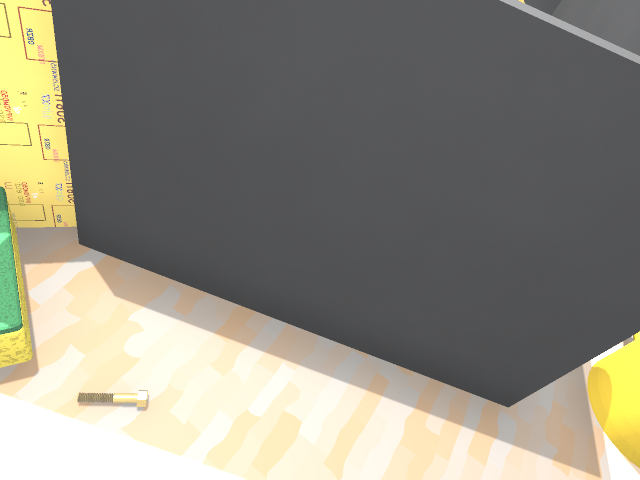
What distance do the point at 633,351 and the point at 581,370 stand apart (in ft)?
0.144

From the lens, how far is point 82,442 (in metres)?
0.234

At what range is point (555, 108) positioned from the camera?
0.169 metres

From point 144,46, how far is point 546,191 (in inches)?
6.72

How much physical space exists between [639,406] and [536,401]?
0.201 ft

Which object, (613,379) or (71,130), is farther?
(613,379)

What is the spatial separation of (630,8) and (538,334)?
0.266 m

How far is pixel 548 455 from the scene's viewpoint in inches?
12.18

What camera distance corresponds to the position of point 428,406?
30.4 cm

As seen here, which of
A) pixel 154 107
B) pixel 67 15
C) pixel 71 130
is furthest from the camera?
pixel 71 130

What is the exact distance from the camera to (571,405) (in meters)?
0.340

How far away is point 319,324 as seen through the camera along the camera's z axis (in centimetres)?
30.2

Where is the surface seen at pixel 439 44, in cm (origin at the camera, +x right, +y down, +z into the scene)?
(4.1, -6.6, 16.2)

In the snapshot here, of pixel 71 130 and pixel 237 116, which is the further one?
pixel 71 130

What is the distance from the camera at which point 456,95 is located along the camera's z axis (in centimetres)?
17.4

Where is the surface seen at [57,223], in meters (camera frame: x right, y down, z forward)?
(-0.164, -0.010, 0.298)

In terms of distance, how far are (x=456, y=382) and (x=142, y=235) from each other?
0.219 metres

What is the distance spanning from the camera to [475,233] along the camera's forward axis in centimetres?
21.9

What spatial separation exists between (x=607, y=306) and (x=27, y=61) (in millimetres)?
293

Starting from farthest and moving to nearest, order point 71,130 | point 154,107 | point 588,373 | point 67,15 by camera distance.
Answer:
point 588,373
point 71,130
point 154,107
point 67,15

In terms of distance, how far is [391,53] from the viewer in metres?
0.168

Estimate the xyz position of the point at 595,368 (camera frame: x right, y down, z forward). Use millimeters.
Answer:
(208, 97, 360)
